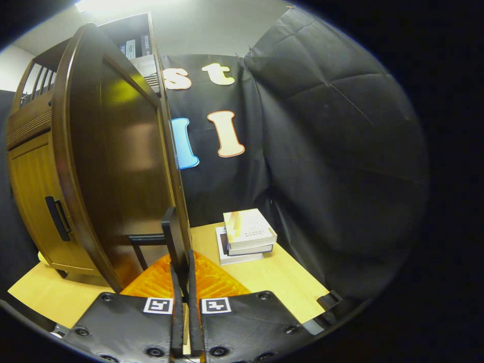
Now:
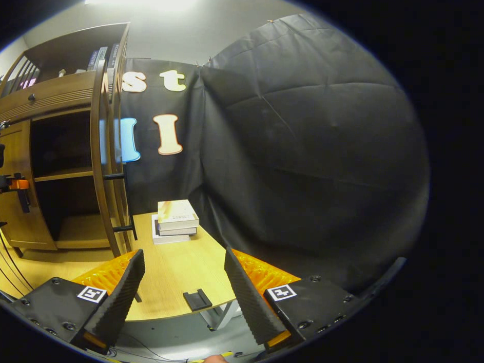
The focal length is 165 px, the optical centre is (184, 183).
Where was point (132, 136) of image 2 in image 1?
[186, 138]
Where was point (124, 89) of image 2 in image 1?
[167, 87]
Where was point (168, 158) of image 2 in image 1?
[230, 161]
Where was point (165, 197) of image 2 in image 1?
[229, 207]
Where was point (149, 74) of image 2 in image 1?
[190, 69]
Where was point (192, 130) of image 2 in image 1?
[251, 127]
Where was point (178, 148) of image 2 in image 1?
[240, 149]
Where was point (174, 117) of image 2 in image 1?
[230, 114]
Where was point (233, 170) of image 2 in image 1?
[306, 171]
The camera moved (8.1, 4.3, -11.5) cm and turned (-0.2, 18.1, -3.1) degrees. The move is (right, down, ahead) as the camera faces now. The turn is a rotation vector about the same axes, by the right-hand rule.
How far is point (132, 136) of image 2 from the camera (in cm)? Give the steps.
In image 1: (186, 138)
Lens distortion: too large to triangulate
Depth by eye ≈ 94.7 cm
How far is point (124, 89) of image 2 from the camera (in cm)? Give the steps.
In image 1: (167, 87)
Lens distortion: too large to triangulate
Depth by eye ≈ 92.4 cm
